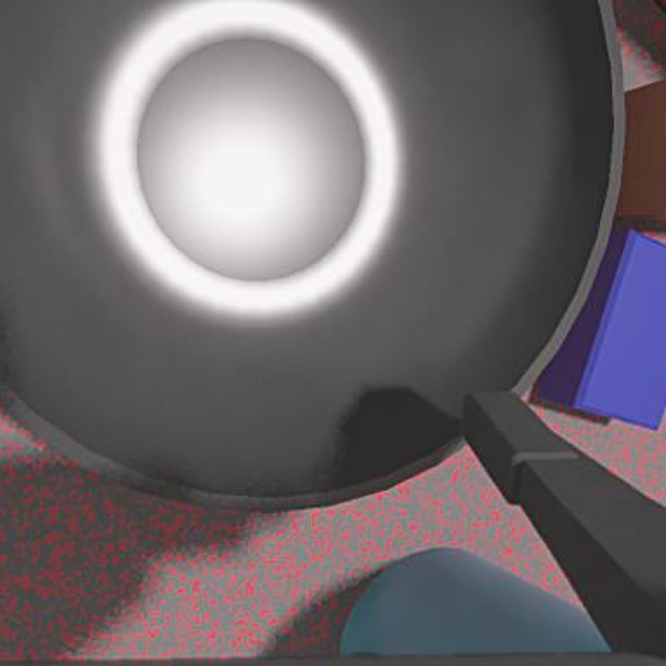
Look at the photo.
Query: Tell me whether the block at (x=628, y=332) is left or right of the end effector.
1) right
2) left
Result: 1
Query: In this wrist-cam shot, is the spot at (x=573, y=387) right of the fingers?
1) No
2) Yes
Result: 2
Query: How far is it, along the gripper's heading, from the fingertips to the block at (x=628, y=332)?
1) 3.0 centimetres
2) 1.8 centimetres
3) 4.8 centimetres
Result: 3
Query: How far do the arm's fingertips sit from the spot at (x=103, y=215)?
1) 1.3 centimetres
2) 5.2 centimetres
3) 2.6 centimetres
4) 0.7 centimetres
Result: 2
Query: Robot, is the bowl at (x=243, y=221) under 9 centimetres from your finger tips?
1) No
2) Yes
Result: 2
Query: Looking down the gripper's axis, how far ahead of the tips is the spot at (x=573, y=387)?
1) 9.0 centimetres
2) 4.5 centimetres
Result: 2
